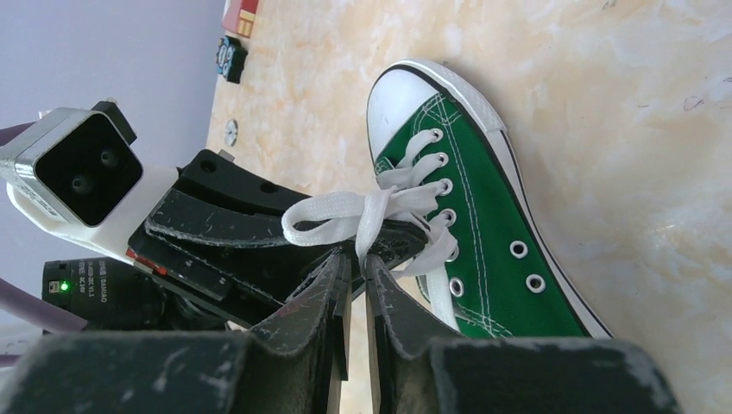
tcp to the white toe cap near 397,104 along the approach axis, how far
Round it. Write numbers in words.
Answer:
Twelve centimetres
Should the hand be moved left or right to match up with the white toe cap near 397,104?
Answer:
Right
